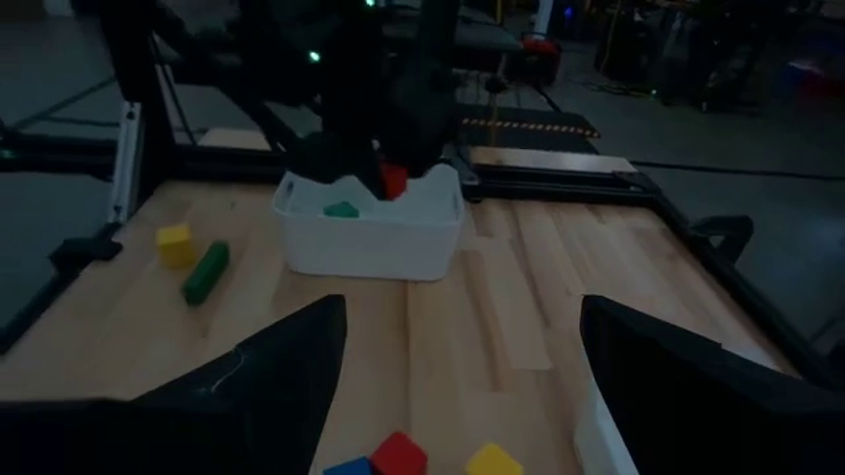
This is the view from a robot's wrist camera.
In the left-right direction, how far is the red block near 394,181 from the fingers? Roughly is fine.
Left: 5 cm

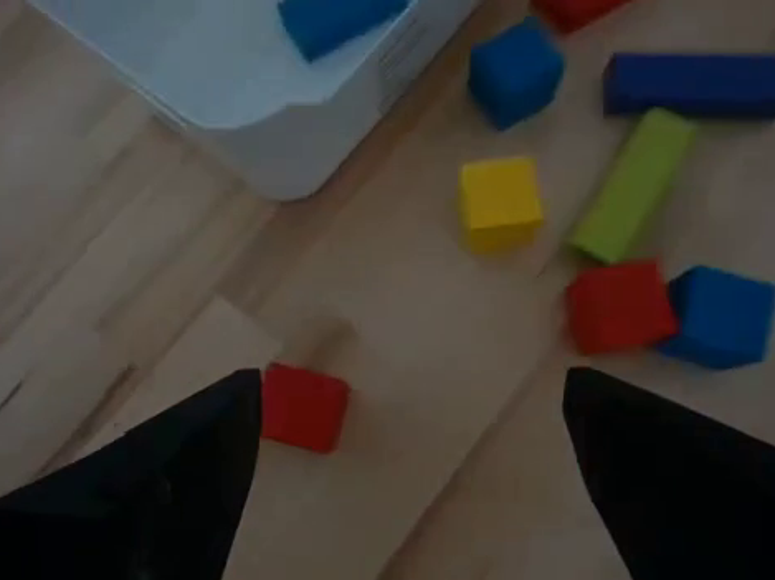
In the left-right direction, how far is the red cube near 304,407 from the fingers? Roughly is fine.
Left: 4 cm

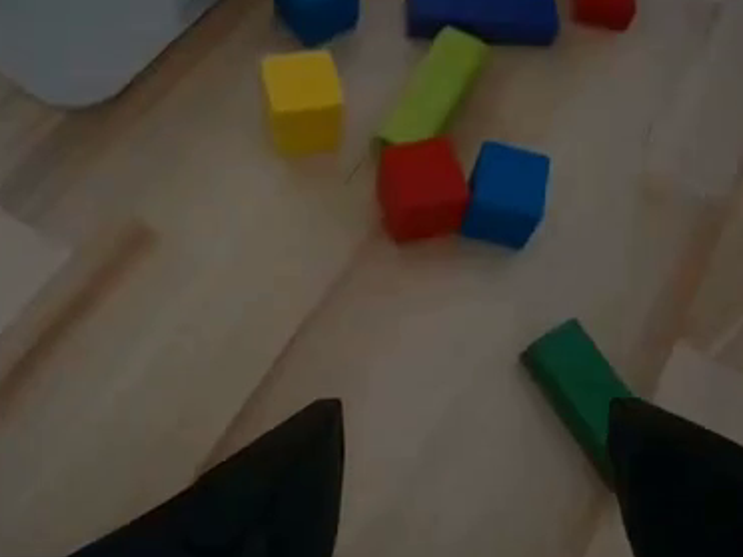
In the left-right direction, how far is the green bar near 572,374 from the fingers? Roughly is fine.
Right: 5 cm

